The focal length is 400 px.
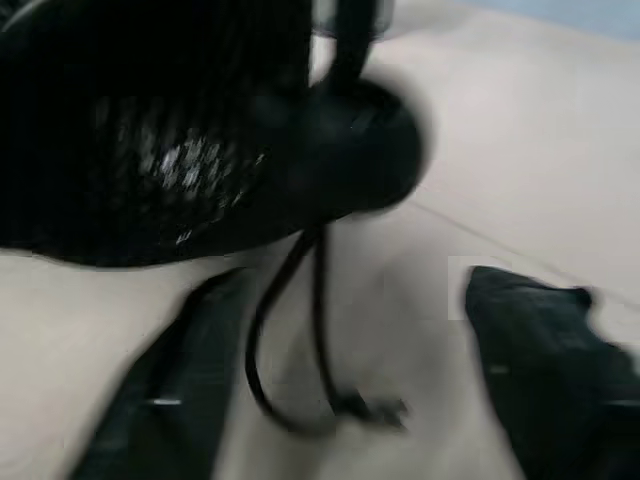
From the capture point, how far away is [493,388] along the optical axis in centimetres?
7.8

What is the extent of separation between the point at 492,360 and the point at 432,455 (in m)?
0.041

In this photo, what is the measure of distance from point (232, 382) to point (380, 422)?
0.049m

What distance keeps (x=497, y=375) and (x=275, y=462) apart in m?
0.060

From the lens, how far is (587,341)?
0.207ft

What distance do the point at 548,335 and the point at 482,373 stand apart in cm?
2.4

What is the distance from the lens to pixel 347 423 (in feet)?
0.358

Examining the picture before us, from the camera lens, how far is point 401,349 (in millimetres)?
124

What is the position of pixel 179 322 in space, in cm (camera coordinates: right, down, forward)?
(-2.6, 1.5, 7.4)

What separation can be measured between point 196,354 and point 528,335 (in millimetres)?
57

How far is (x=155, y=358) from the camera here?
6.4 cm

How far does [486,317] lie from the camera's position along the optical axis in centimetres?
8.2

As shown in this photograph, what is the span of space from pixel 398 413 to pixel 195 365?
0.068 m

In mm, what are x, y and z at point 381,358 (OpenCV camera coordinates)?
(20, 37, 122)

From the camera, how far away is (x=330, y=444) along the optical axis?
0.347 ft

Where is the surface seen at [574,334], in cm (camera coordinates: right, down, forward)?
(4.3, 1.6, 6.4)

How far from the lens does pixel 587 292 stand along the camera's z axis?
7.7cm

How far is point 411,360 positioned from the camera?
121 mm
